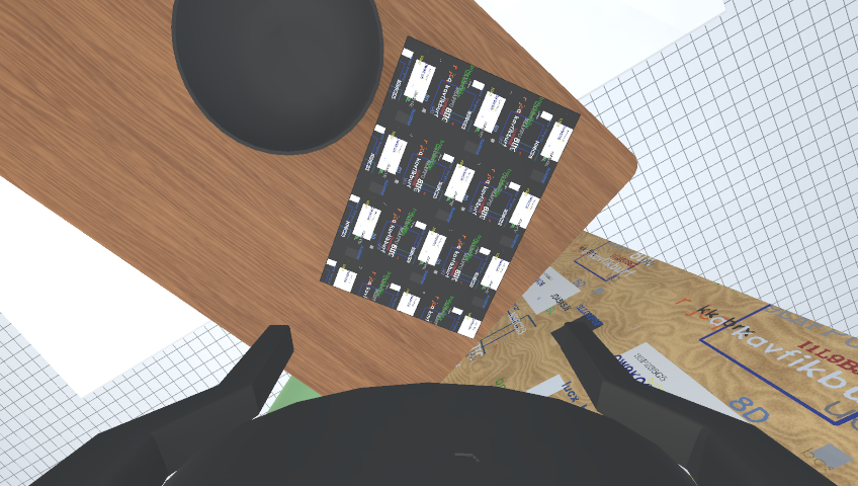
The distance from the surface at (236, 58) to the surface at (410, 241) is 8.4 in.
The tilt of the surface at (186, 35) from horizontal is 66 degrees.
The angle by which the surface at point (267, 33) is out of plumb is 88 degrees.
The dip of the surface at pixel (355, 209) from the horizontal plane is 0 degrees.
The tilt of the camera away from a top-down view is 12 degrees.
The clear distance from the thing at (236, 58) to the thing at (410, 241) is 0.4 in.
